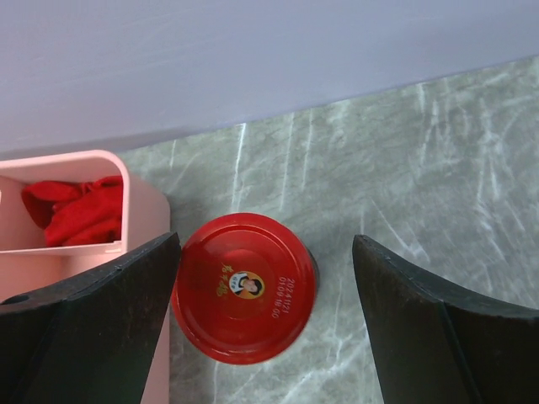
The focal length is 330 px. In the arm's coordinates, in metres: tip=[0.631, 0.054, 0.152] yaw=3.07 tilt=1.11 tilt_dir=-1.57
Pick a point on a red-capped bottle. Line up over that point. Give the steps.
Red-capped bottle: at (245, 287)
Spot straight below the gripper: (264, 241)
Gap right in the image: about -0.008 m
Gap up in the image: about -0.020 m
Image right, in the arm's axes = (cos(yaw), sin(yaw)) = (cos(3.07), sin(3.07)) = (-0.997, 0.072)
Image up, in the arm's axes = (-sin(yaw), cos(yaw)) = (-0.072, -0.997)
Move = gap right * image right + gap up * image up = -0.008 * (-0.997, 0.072) + (-0.020) * (-0.072, -0.997) = (0.009, 0.019) m
Target = tip + move = (0.631, 0.054) + (0.009, 0.019) = (0.640, 0.073) m
Length of the move = sqrt(0.009^2 + 0.019^2) = 0.021 m
Already lined up (within 0.02 m)? 0.021 >= 0.02, so no
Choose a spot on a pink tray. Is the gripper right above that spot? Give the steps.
Pink tray: at (127, 180)
Spot straight below the gripper: (264, 241)
Gap right in the image: about -0.103 m
Gap up in the image: about 0.048 m
Image right, in the arm's axes = (cos(yaw), sin(yaw)) = (cos(3.07), sin(3.07)) = (-0.997, 0.072)
Image up, in the arm's axes = (-sin(yaw), cos(yaw)) = (-0.072, -0.997)
Move = gap right * image right + gap up * image up = -0.103 * (-0.997, 0.072) + 0.048 * (-0.072, -0.997) = (0.099, -0.055) m
Target = tip + move = (0.631, 0.054) + (0.099, -0.055) = (0.730, -0.001) m
Length of the move = sqrt(0.099^2 + (-0.055)^2) = 0.113 m
Lined up (within 0.02 m)? 0.113 >= 0.02, so no
